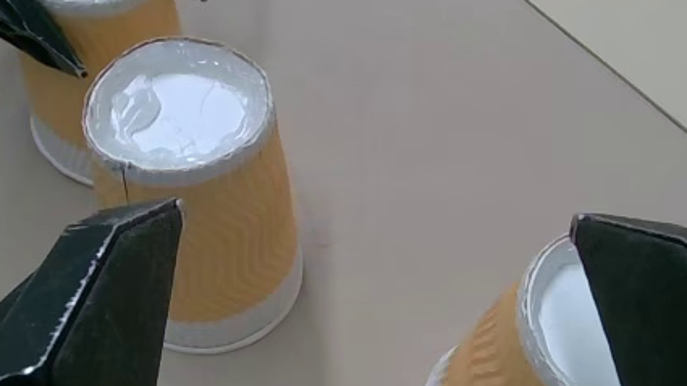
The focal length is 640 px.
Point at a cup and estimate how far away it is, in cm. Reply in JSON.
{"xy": [180, 126], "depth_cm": 17.2}
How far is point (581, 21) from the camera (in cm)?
35.3
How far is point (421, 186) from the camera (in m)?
0.272
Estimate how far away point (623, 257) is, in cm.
8.7
